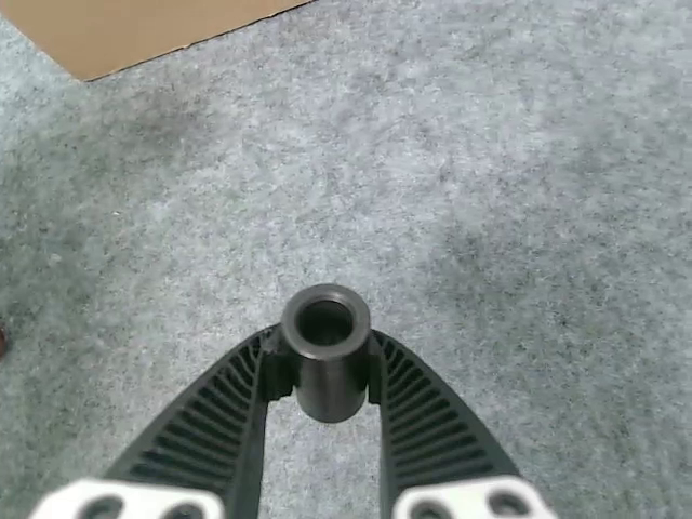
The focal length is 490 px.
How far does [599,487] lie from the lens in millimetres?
182

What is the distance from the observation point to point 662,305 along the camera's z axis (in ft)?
0.642

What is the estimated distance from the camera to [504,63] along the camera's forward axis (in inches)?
9.38

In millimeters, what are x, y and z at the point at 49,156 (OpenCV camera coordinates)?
(-171, -58, 272)

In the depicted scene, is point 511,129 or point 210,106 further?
point 210,106

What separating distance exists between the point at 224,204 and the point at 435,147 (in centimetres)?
10.7

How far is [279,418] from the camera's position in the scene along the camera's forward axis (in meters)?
0.209

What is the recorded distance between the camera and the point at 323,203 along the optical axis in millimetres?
234

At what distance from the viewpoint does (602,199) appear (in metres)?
0.211

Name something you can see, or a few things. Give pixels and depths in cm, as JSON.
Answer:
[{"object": "black sleeve", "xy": [324, 374], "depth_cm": 11.3}, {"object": "box", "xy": [140, 26], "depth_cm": 25.7}]

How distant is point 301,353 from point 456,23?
21.0 centimetres

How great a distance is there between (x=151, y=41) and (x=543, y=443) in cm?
27.6

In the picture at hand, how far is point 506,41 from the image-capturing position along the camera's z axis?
24.1 centimetres

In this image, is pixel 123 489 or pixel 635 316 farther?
pixel 635 316

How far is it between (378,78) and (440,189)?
0.228 ft

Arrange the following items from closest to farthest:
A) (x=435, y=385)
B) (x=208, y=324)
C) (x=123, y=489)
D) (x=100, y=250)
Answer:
1. (x=123, y=489)
2. (x=435, y=385)
3. (x=208, y=324)
4. (x=100, y=250)

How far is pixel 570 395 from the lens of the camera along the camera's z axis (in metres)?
0.192

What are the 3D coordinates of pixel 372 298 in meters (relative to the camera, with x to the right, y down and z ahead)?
(0.007, 0.017, 0.217)
